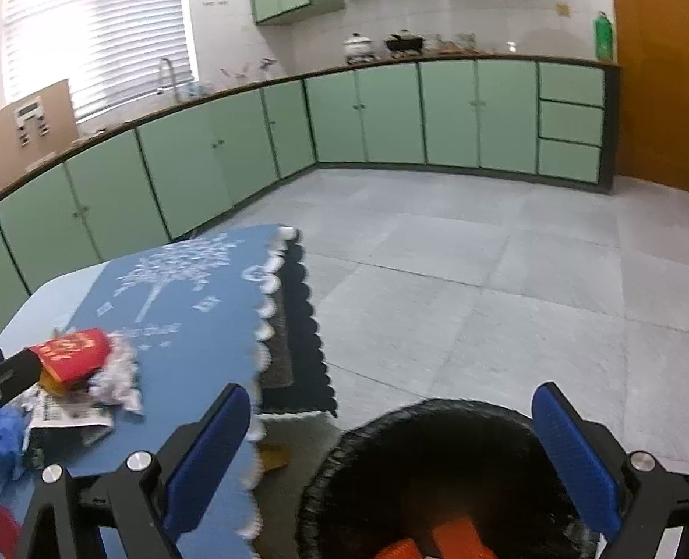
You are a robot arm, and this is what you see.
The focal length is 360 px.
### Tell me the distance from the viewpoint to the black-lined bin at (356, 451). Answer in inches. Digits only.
16.5

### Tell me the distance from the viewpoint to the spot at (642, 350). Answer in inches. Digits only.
28.4

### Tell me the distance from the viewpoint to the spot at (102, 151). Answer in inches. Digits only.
54.6

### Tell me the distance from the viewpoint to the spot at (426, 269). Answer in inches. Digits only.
49.4

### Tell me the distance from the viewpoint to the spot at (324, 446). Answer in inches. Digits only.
29.1

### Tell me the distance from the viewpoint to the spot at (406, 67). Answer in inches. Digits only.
74.4

